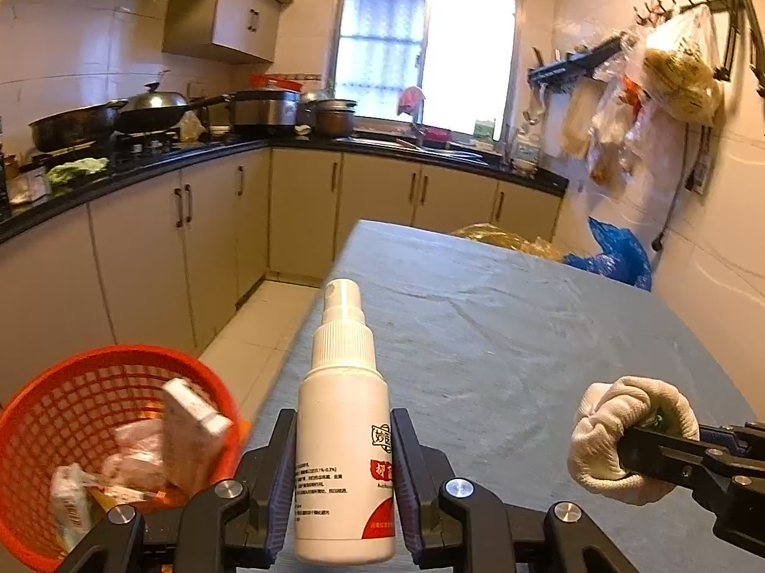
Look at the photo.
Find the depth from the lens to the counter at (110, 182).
68.3 centimeters
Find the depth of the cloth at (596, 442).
11.9 centimeters
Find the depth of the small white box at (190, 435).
19.6 centimeters
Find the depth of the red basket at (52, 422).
23.3 centimeters
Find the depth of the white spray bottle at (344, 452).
9.6 centimeters
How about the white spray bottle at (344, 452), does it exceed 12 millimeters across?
yes
